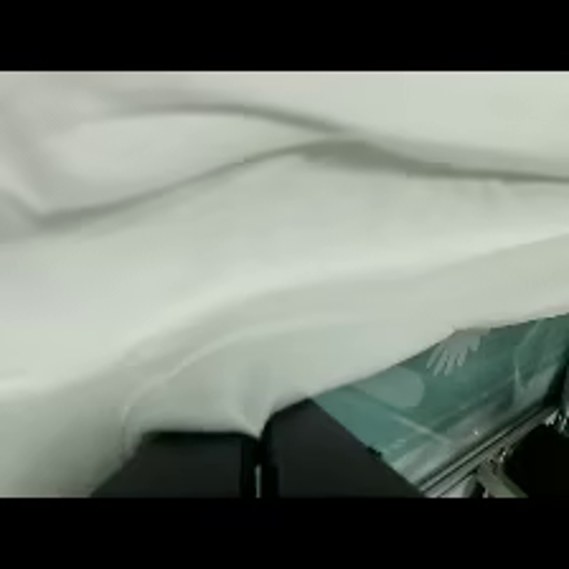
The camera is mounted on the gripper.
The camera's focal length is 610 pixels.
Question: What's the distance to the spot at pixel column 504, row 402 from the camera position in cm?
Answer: 63.9 centimetres.

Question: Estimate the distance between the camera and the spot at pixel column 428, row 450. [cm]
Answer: 55.0 centimetres.

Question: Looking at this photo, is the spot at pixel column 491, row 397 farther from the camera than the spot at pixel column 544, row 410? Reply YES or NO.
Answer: NO.

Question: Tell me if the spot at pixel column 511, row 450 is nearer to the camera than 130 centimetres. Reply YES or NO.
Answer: YES.

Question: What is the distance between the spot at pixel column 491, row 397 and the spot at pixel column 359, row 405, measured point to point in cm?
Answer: 24.0 centimetres.

